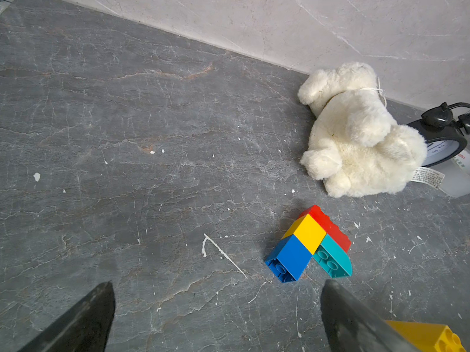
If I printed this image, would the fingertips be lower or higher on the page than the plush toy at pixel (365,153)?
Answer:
lower
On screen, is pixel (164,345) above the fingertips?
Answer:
no
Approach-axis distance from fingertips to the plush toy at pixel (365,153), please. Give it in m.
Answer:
0.226 metres
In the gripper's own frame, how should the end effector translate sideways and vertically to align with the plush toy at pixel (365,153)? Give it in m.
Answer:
0.214 metres right, 0.024 metres down
